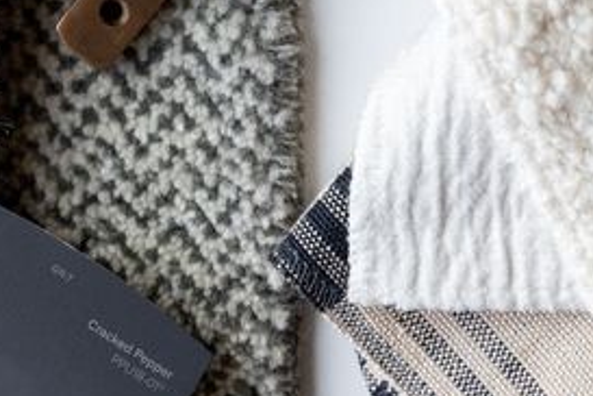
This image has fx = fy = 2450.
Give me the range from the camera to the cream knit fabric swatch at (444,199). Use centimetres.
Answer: Estimated at 68 centimetres.
